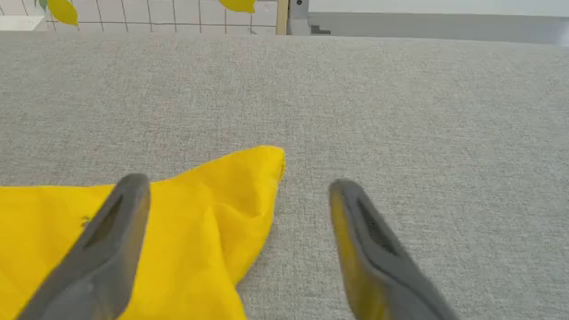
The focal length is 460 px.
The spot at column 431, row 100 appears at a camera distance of 30.4 cm.
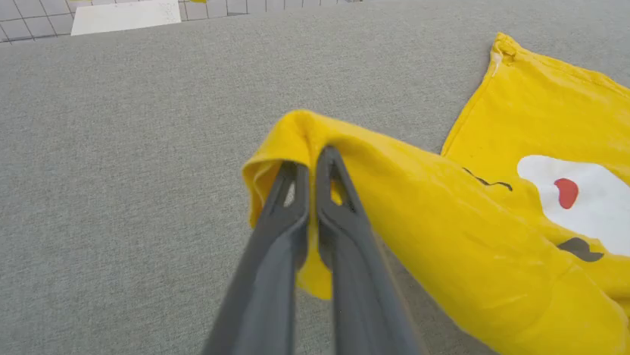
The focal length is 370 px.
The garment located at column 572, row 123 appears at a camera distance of 30.6 cm.
